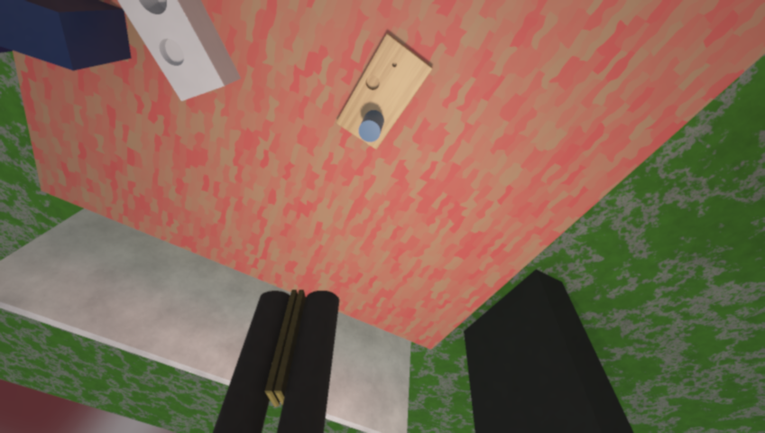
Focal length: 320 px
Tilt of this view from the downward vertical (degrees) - 36°
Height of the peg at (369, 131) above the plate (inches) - 1.5 inches
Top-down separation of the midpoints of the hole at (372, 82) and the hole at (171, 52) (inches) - 8.3 inches
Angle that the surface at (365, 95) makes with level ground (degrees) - 0°
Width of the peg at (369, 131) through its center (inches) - 1.0 inches
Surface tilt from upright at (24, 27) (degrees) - 90°
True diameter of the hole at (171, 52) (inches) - 1.0 inches
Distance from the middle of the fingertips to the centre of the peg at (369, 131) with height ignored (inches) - 1.4 inches
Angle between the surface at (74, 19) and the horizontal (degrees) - 90°
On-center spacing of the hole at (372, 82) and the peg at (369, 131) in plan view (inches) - 1.7 inches
